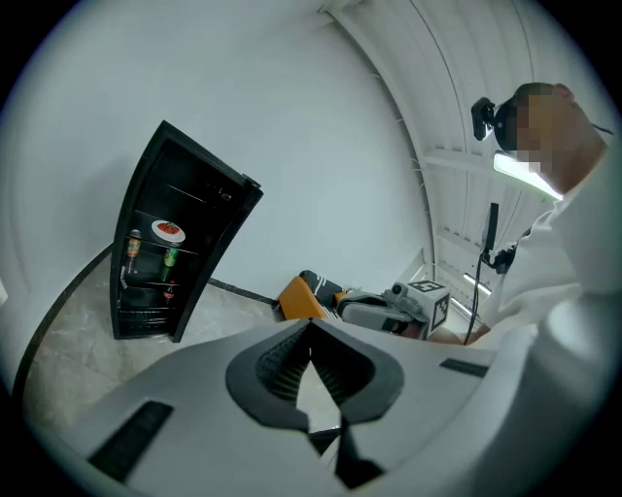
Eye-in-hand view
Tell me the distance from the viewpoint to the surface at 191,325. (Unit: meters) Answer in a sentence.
The estimated depth of the surface at 191,325 from the camera is 0.809 m.
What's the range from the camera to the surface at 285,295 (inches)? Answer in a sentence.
The surface at 285,295 sits 66.9 in from the camera.
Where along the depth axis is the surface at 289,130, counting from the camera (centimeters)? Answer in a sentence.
The z-distance from the camera to the surface at 289,130 is 95.5 cm.
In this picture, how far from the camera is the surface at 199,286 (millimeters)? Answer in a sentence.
The surface at 199,286 appears at a camera distance of 575 mm.
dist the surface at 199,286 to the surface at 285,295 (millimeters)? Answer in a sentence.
Measured in 3D, the distance from the surface at 199,286 to the surface at 285,295 is 1209 mm.
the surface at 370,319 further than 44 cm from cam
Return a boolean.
false
